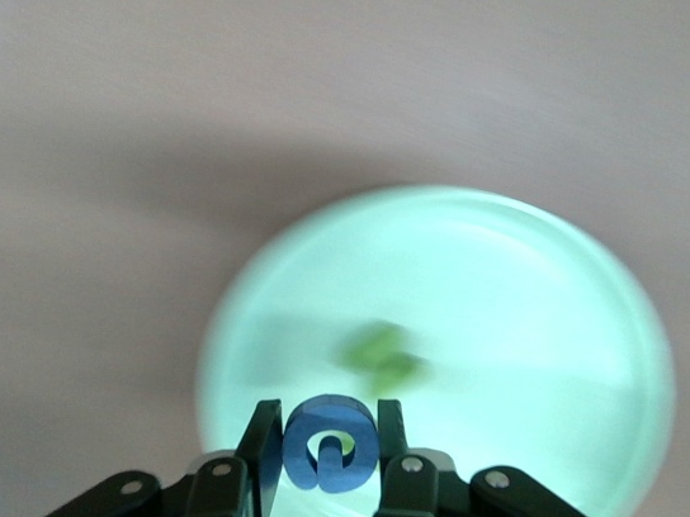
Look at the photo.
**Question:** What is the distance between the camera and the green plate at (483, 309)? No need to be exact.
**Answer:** 221 mm

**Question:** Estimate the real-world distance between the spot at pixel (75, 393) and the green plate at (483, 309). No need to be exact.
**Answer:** 201 mm

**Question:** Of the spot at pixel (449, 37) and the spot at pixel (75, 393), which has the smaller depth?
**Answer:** the spot at pixel (449, 37)

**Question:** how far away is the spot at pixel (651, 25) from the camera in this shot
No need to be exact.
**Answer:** 194 mm

